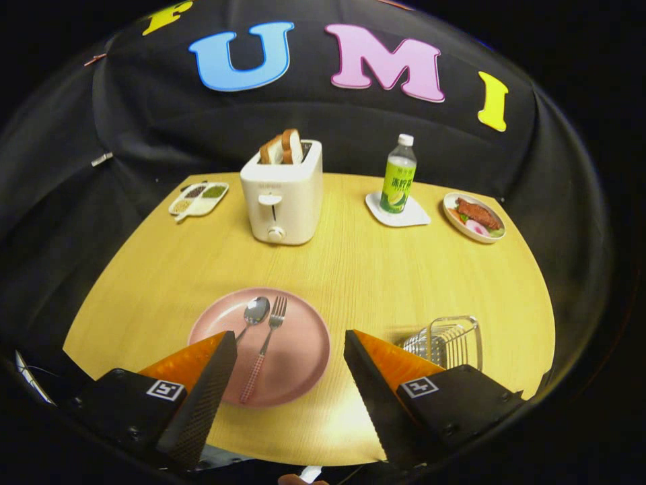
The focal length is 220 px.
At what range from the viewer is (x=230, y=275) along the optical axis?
0.36 meters

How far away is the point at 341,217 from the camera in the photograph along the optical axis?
50.2 cm

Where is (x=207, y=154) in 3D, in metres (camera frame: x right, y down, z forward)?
(-0.391, -0.363, 0.641)

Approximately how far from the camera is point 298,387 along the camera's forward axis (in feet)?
0.71

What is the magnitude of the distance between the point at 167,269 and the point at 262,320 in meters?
0.25

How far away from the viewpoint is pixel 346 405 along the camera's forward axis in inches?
8.02

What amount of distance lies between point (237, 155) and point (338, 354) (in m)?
0.70

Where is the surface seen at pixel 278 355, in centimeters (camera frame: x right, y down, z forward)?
(-5.5, 17.3, 25.4)

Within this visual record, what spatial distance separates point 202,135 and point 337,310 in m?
0.72

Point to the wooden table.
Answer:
(327, 269)

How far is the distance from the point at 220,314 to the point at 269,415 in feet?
0.61

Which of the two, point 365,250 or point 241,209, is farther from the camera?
point 241,209

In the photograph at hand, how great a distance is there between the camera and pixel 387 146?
0.59 metres

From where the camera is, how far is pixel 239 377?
0.724ft

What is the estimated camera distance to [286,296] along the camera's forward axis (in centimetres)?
32.2

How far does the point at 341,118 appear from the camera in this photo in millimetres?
530

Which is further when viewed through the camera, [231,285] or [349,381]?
[231,285]

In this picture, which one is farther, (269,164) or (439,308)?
(269,164)

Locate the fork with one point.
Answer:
(264, 346)

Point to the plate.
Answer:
(297,364)
